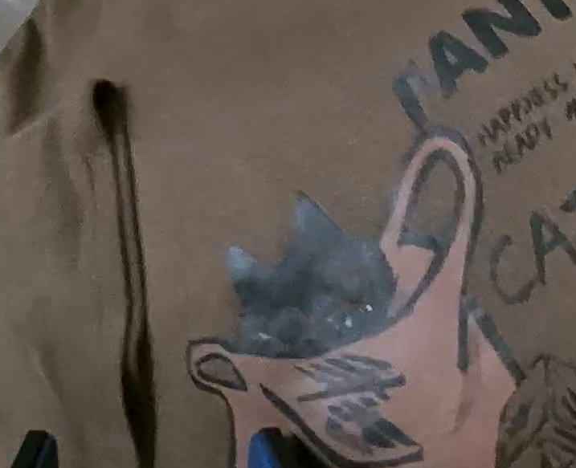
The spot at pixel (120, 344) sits 15.0 centimeters from the camera.
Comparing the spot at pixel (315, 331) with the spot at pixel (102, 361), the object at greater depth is the spot at pixel (102, 361).
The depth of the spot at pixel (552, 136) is 9.2 centimeters.
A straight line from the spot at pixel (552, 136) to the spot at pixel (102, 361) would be 14.6 centimeters long.
